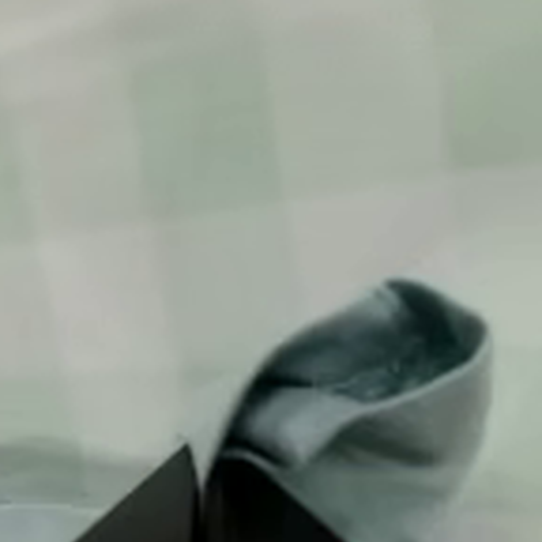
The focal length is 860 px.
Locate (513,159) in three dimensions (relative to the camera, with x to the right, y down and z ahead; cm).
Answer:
(5.3, -2.4, 19.6)

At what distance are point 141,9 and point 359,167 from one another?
0.230 feet

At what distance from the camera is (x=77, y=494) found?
270mm

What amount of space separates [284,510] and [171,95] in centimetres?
11.7

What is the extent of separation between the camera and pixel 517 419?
209 millimetres

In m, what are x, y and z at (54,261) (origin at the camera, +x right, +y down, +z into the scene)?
(-0.064, -0.003, 0.253)

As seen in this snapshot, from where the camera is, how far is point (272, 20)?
0.686ft

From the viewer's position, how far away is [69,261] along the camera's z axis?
251 mm

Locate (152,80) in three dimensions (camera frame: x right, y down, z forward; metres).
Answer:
(-0.031, -0.050, 0.226)

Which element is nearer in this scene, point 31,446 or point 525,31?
point 525,31

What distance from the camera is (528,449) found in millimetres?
209

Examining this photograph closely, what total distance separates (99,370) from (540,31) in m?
0.150

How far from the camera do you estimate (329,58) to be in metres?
0.206

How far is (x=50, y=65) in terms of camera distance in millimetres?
237

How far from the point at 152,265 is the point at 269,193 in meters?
0.042

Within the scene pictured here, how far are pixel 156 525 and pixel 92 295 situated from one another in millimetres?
117

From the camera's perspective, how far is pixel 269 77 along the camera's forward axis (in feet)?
0.699

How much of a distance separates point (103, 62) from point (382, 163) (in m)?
0.081

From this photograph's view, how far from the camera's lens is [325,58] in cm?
20.6
